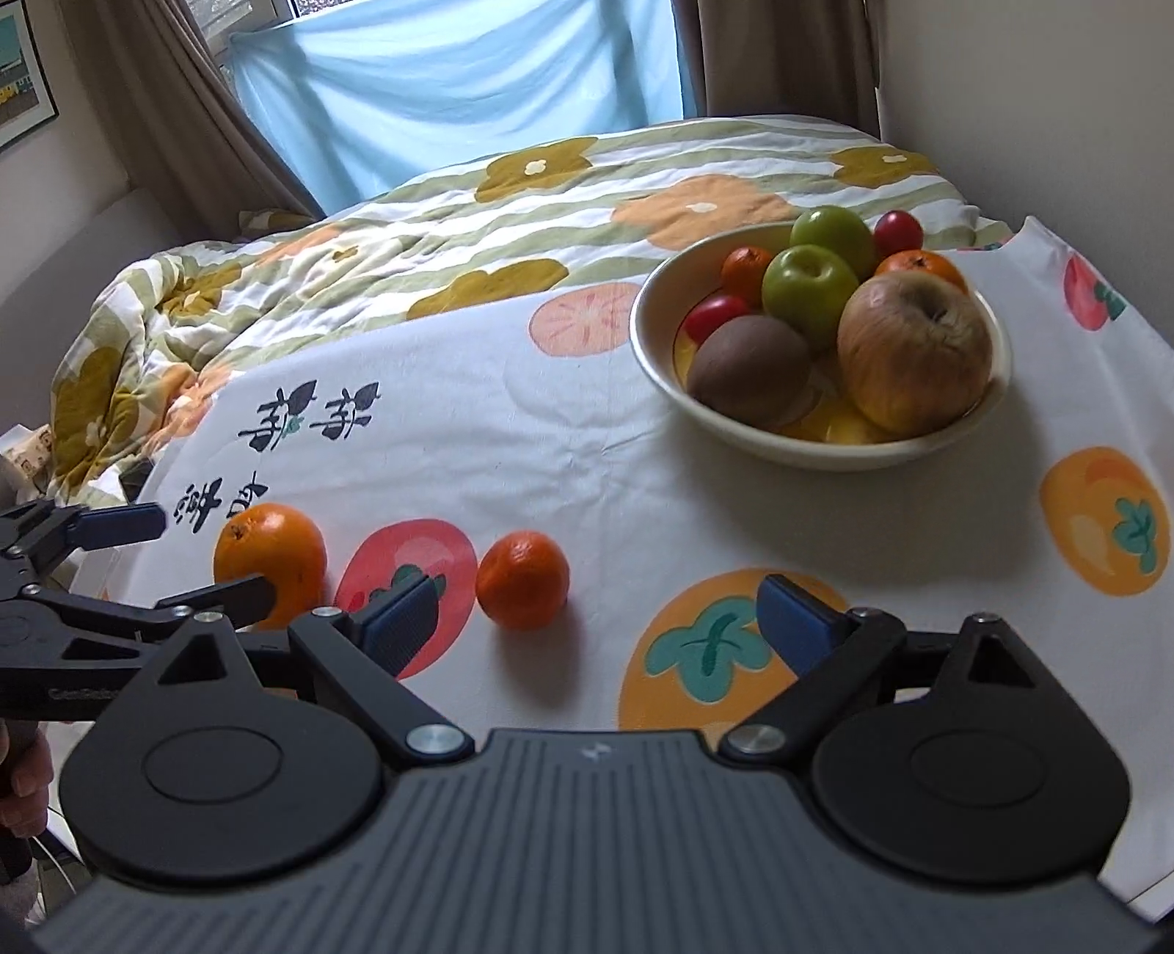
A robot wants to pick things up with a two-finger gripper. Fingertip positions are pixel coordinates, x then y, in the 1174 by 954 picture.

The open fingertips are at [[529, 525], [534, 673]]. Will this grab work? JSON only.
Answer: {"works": true}

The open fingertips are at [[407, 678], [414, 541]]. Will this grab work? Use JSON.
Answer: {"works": false, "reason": "misses"}

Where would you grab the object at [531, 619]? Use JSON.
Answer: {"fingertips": [[469, 634], [593, 555]]}

